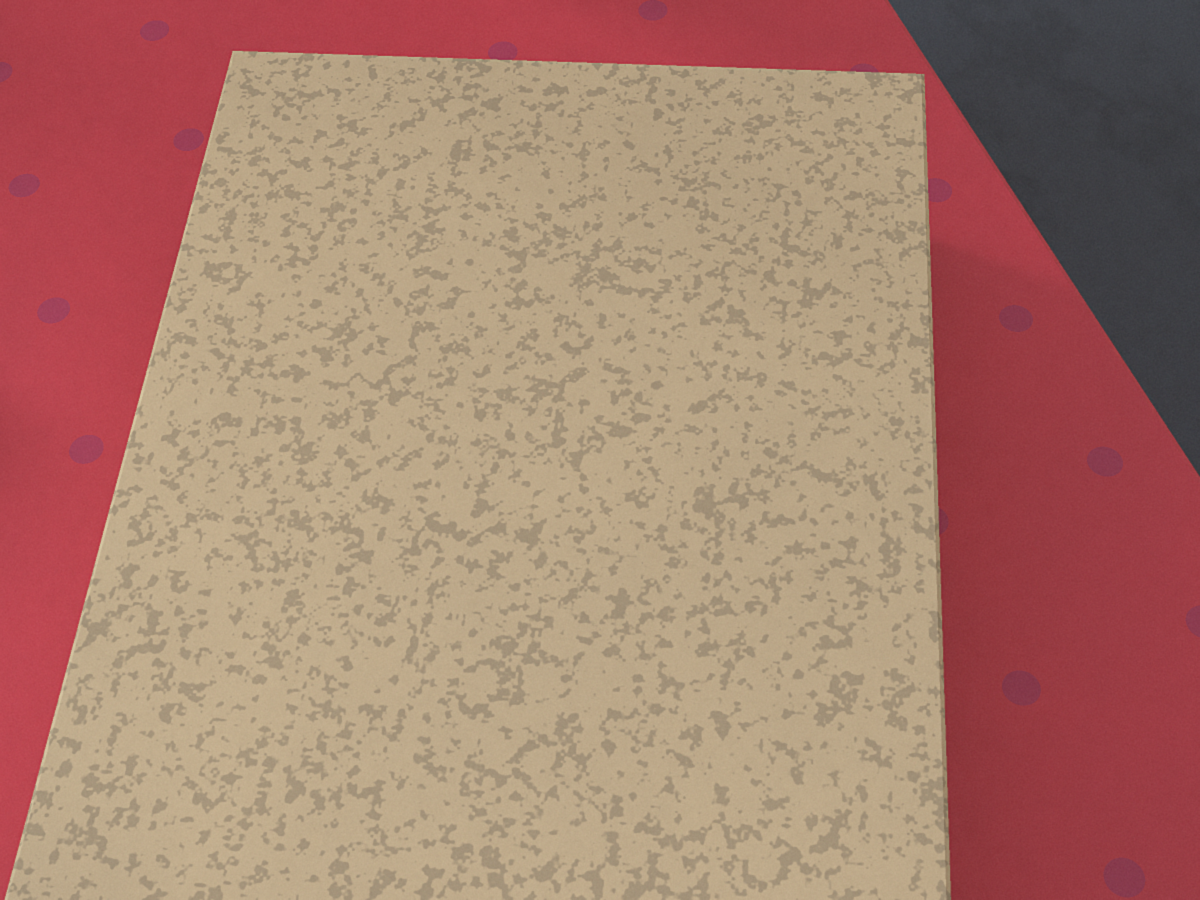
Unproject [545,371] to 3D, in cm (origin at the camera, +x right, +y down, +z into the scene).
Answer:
(-1.0, -1.5, 32.2)

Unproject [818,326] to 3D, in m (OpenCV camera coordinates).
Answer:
(0.041, -0.023, 0.325)

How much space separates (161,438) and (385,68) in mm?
99

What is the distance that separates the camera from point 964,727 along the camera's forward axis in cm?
33.4

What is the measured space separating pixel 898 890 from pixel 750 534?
0.07 meters

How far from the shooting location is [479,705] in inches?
11.23

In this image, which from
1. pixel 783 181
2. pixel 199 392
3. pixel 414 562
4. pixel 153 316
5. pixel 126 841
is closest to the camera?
pixel 126 841

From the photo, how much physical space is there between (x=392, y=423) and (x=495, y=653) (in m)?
0.05

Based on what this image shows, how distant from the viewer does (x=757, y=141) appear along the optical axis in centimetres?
35.1

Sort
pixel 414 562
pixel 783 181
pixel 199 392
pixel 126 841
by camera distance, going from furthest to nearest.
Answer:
1. pixel 783 181
2. pixel 199 392
3. pixel 414 562
4. pixel 126 841

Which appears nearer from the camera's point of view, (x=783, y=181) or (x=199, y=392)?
(x=199, y=392)

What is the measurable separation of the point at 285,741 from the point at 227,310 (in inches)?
3.59

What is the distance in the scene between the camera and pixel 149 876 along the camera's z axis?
0.890 feet

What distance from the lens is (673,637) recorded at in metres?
0.29

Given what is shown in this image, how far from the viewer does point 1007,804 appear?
0.33 metres

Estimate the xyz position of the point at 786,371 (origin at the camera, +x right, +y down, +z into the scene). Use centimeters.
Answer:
(3.5, -1.5, 32.0)

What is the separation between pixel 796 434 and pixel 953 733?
70 millimetres

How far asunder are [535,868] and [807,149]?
0.16 m

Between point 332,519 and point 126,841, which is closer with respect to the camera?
point 126,841

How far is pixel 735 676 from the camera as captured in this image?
28.7 cm

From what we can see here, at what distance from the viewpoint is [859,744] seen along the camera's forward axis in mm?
279

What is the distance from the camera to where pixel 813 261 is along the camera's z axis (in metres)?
0.33

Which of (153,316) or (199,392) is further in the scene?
(153,316)
